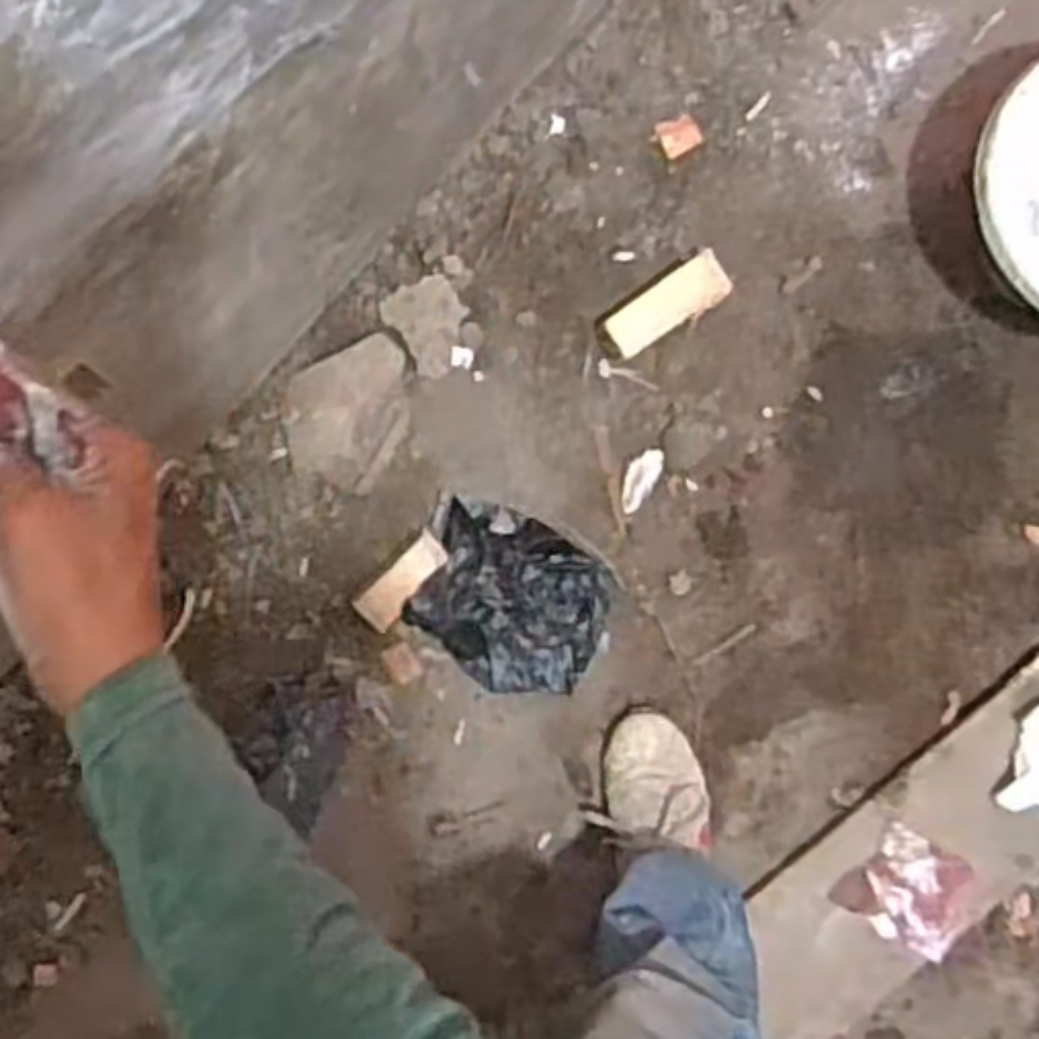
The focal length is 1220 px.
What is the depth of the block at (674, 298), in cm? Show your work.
Opposite edges: (608, 341), (724, 269)
Physical span ≈ 14.6 cm
Apparent span = √((724 - 608)² + (341 - 269)²) = 137 px
Depth = focal length × physical span / apparent span = 1220 × 14.6 / 137 = 130.0 cm
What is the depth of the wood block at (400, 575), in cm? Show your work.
Opposite edges: (364, 622), (442, 544)
Physical span ≈ 11.5 cm
Apparent span = √((442 - 364)² + (622 - 544)²) = 110 px
Depth = focal length × physical span / apparent span = 1220 × 11.5 / 110 = 127.5 cm
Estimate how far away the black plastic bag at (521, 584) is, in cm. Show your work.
Opposite edges: (419, 587), (601, 647)
Physical span ≈ 20.1 cm
Apparent span = √((601 - 419)² + (647 - 587)²) = 192 px
Depth = focal length × physical span / apparent span = 1220 × 20.1 / 192 = 127.7 cm
